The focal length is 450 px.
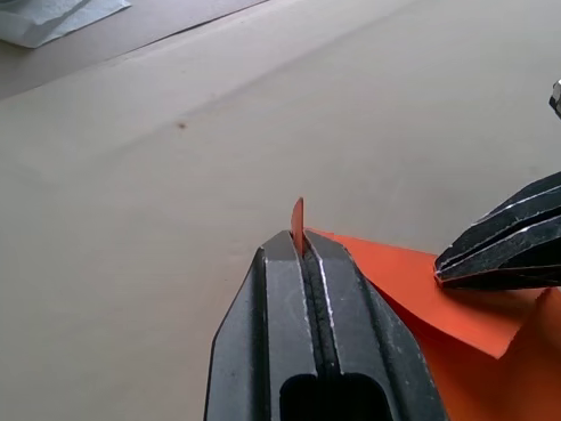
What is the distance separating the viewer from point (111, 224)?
161mm

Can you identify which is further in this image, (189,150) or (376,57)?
(376,57)

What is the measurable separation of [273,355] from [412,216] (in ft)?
0.46

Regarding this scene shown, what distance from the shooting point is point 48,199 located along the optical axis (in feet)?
0.54

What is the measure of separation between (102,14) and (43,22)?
0.03 metres

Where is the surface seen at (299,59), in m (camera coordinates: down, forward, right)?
(-0.087, 0.260, 0.011)

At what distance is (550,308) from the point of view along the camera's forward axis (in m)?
0.17

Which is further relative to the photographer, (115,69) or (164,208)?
(115,69)

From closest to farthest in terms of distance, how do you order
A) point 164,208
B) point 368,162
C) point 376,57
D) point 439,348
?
1. point 439,348
2. point 164,208
3. point 368,162
4. point 376,57

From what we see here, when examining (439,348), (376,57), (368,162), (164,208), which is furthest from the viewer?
(376,57)

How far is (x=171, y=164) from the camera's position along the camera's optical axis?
0.19 meters

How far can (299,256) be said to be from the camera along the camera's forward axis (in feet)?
0.28

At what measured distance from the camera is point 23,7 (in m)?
0.24

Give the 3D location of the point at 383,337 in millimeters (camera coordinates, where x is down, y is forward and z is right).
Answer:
(19, 67, 15)

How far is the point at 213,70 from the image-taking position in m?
0.24

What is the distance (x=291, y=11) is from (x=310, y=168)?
150 mm

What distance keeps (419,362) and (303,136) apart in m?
0.16

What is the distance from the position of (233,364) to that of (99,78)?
0.20 m

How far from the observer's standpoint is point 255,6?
0.971 feet

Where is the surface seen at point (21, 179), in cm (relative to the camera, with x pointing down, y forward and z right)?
(-1.2, 16.8, -9.9)

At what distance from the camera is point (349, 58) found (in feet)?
0.89

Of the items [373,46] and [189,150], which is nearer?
[189,150]

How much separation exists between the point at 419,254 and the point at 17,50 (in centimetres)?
21.5
